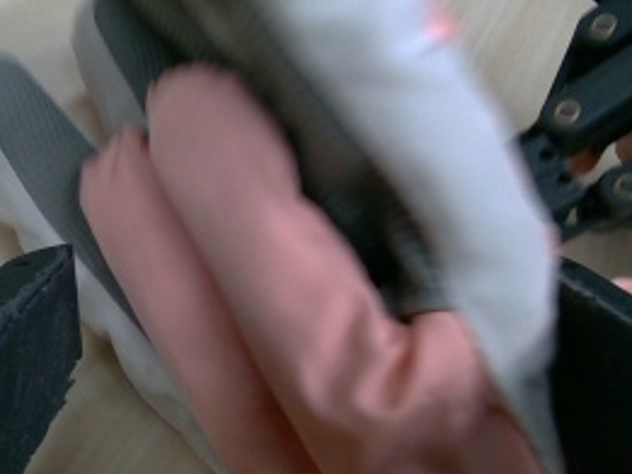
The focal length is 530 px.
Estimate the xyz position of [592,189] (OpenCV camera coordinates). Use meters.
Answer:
(0.061, -0.011, 0.128)

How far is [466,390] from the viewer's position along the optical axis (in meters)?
0.075

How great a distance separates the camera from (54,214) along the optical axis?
0.094 meters

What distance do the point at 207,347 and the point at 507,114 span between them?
195 mm

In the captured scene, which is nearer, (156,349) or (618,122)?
(156,349)

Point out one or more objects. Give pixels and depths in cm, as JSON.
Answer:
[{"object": "pink glove", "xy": [269, 303], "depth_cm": 7.7}]

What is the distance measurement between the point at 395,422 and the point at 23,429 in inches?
2.01

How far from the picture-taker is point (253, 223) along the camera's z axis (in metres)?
0.079

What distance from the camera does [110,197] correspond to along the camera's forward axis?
0.090 m

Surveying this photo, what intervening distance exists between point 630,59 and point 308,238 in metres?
0.096

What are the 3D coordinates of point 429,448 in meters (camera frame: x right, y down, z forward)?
(0.015, 0.029, 0.074)

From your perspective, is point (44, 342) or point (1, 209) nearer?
point (44, 342)

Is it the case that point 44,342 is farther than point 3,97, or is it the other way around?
point 3,97

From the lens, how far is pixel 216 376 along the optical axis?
0.283 ft

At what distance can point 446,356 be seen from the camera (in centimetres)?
7.5

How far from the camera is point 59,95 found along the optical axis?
0.136 meters

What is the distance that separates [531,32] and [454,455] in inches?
10.22

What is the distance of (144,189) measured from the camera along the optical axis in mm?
90
